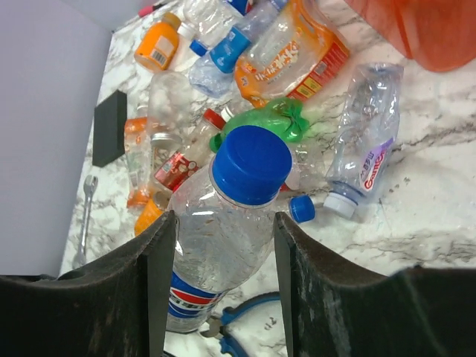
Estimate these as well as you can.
Question: Along its longest axis, how long is the bottle at (367, 133)?
1. 34.7 centimeters 2. 17.3 centimeters 3. 24.5 centimeters 4. 12.2 centimeters
Answer: 2. 17.3 centimeters

